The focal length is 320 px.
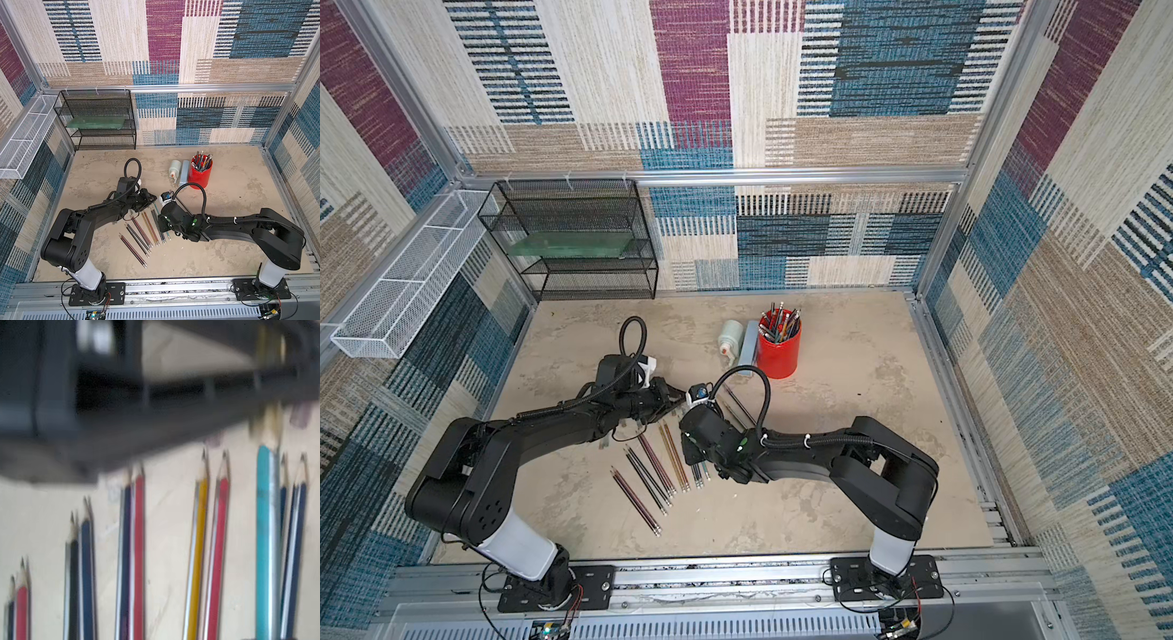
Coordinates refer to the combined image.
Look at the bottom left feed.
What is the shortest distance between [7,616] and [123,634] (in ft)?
0.286

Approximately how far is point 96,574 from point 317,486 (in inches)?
5.61

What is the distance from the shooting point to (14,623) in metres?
0.232

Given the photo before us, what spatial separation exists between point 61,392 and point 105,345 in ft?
0.044

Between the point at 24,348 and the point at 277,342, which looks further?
the point at 277,342

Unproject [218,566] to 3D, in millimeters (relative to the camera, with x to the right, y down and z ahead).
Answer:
(31, 42, 166)

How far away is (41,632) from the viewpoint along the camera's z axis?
0.226 m

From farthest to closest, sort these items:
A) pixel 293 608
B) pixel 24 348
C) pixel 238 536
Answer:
pixel 238 536, pixel 293 608, pixel 24 348

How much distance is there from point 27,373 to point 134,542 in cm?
13.6

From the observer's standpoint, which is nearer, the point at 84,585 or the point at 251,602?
the point at 251,602

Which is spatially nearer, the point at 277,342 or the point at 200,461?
the point at 277,342

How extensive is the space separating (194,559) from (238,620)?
37 mm

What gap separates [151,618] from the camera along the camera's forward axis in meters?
0.185

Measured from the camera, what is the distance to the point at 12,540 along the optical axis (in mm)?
267

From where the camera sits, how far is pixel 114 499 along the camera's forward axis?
22.6 centimetres

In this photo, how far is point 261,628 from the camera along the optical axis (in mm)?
92

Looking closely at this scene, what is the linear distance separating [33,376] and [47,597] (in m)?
0.186

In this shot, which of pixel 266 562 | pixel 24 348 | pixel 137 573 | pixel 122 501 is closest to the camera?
pixel 24 348

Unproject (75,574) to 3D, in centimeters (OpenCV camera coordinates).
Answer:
(-4.6, 5.4, 21.9)

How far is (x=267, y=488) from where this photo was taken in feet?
0.329

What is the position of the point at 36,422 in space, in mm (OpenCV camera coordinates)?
(-23, -10, 75)

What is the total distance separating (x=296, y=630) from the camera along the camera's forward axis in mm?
137

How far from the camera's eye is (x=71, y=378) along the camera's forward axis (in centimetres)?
7.2
